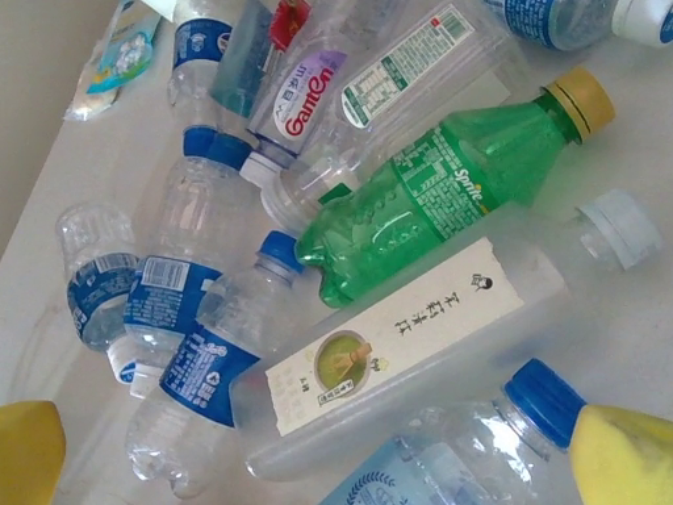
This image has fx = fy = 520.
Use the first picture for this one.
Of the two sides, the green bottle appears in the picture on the right.
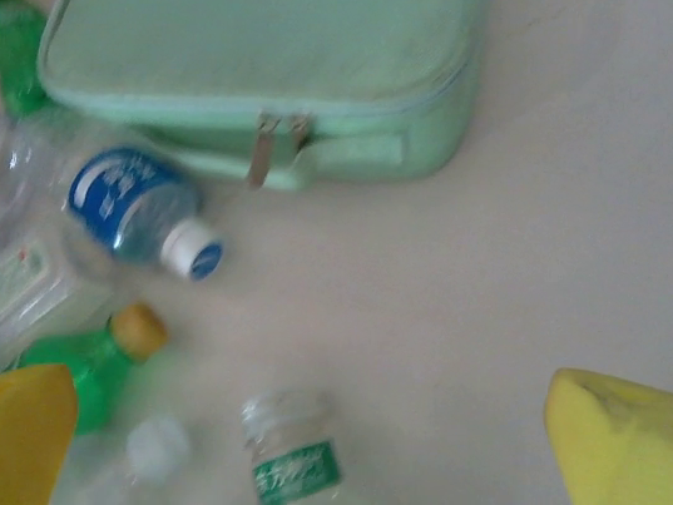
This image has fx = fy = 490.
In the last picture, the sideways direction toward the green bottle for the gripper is left.
